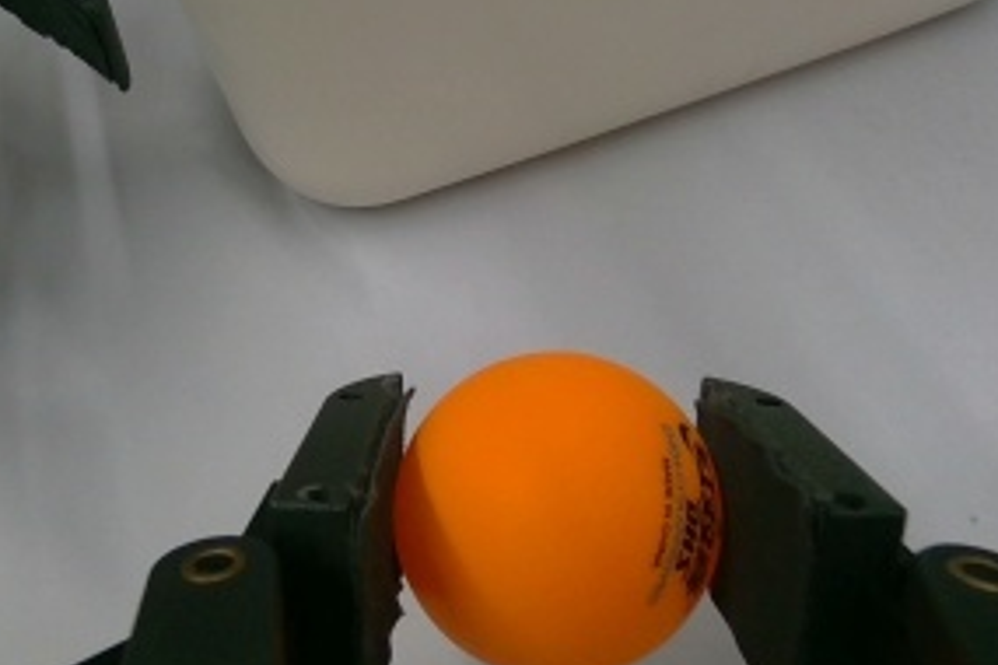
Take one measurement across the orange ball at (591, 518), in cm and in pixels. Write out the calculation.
Actual size ≈ 3.2 cm
Edges: (397, 518), (719, 518)
Size in pixels = 719 - 397 = 322 px
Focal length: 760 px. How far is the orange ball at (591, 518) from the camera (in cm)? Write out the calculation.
Depth = focal length * actual size / size in pixels = 760 * 3.2 / 322 = 7.6 cm
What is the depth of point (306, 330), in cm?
19.7
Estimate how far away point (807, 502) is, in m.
0.066
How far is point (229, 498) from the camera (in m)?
0.176
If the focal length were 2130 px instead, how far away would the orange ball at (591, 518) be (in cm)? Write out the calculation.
Depth = focal length * actual size / size in pixels = 2130 * 3.2 / 322 = 21.2 cm
